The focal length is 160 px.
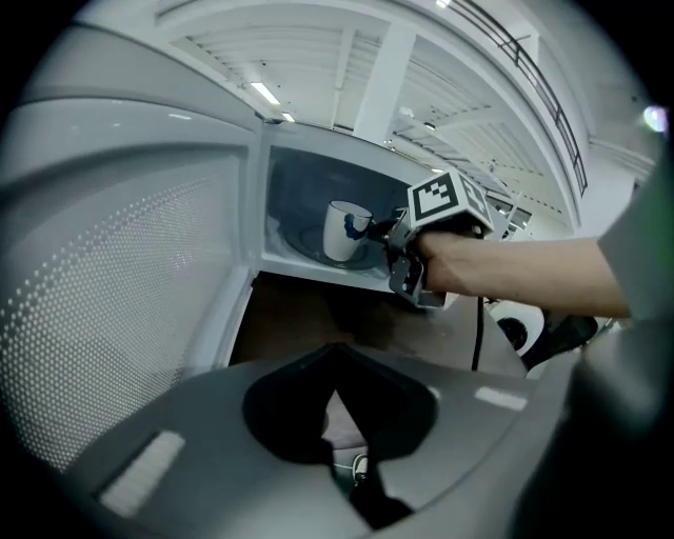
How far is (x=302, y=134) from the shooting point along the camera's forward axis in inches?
6.01

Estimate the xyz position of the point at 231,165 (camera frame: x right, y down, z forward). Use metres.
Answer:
(-0.093, -0.093, 0.113)

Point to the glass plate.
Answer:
(304, 244)

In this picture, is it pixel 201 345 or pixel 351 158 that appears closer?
pixel 201 345

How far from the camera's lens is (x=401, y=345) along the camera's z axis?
23.6 centimetres

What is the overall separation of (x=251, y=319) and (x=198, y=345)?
0.100m

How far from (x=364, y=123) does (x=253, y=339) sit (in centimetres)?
131.4

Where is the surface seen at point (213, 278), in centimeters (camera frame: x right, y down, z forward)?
(-11.5, 0.8, 13.0)

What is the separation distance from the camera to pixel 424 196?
0.513 feet

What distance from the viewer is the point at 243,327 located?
0.190 m

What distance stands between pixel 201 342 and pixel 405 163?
0.298 meters

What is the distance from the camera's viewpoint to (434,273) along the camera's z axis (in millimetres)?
162

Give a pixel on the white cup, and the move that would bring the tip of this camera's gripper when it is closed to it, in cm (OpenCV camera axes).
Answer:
(342, 228), offset (0.6, -12.1, 14.7)

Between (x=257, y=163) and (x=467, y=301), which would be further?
(x=467, y=301)

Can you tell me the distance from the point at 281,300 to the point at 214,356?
0.140 m

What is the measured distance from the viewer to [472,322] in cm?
33.7

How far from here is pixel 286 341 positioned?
195 mm

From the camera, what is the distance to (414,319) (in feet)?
0.965

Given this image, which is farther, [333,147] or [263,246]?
[263,246]
